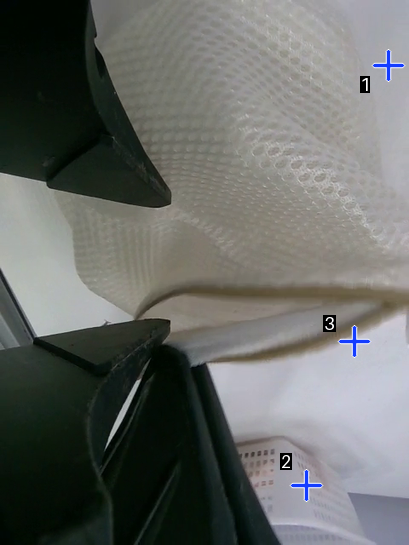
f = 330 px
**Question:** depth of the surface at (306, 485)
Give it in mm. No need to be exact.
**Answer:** 407 millimeters

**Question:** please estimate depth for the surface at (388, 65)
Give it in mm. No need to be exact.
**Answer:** 136 millimeters

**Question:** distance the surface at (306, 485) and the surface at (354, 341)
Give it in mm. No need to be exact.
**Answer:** 240 millimeters

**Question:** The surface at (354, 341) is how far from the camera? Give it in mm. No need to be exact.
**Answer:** 281 millimeters

